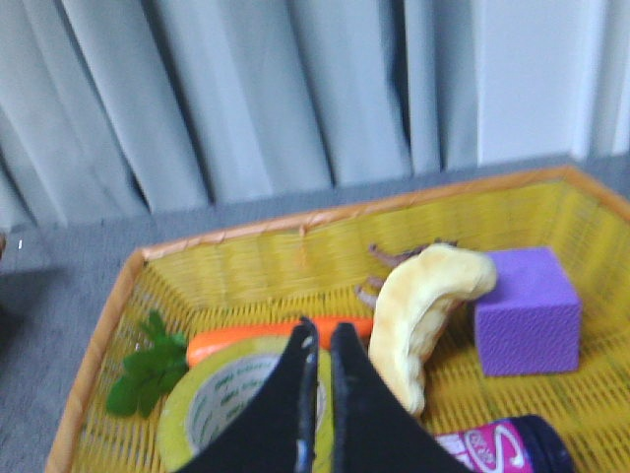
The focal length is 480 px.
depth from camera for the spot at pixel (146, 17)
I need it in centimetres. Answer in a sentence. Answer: It's about 52.2 centimetres away.
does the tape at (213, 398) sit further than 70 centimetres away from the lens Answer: No.
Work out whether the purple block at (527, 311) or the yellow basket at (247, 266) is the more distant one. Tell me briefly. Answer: The yellow basket, by depth.
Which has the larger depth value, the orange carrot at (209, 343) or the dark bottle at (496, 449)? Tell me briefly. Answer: The orange carrot, I'd say.
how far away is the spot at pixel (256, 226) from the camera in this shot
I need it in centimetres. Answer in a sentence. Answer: It's 42.2 centimetres away.
